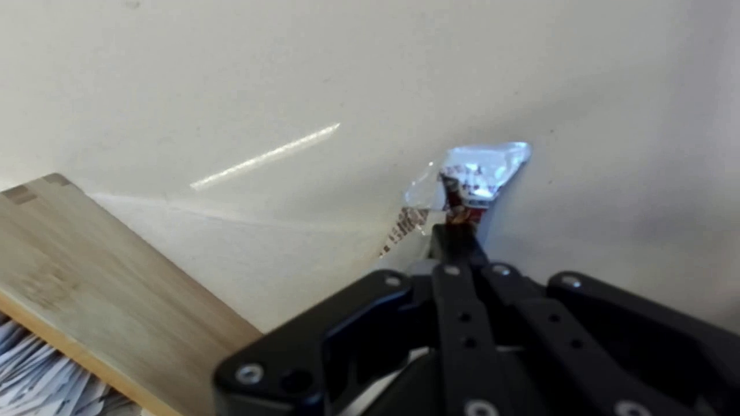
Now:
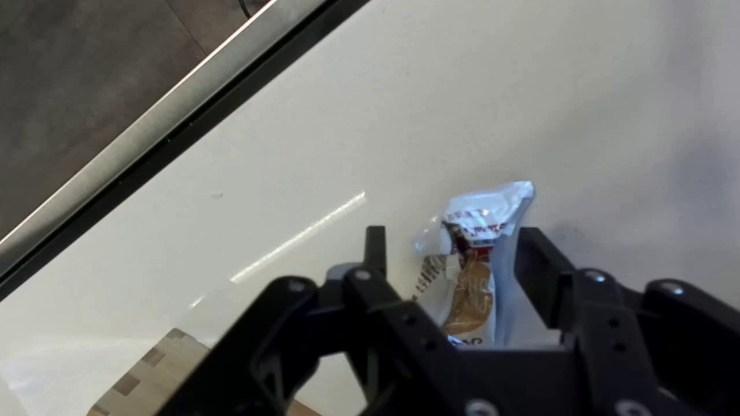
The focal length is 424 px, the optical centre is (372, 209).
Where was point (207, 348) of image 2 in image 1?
[99, 207]
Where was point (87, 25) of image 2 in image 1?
out of view
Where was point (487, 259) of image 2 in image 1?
moved
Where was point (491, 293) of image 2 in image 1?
moved
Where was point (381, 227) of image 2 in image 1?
moved
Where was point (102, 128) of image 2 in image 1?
out of view
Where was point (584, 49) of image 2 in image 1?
out of view
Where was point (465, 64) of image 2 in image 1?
out of view
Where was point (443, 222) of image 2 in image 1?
moved
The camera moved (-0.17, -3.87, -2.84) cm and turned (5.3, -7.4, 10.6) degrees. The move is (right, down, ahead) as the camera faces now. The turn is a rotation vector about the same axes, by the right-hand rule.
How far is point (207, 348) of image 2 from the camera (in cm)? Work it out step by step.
Same point in image 1: (99, 207)
Lens distortion: small
Without the rotation = (99, 207) rotated by (-5.3, 7.4, -10.6) degrees = (176, 287)
Disparity in y = 287 - 348 = -61 px
Pixels from centre = 287 - 209 = 78 px
Depth = (focal length × move down - pixels from centre × move ahead) / disparity = (424 × (-3.87) - 78 × (-2.84)) / (-61) = (-1640.88 - (-221.52)) / (-61) = -1419.36 / (-61) = 23.3 cm
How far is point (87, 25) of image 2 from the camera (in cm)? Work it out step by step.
Same point in image 1: out of view, so can't triangulate
Estimated depth ≈ 100.3 cm
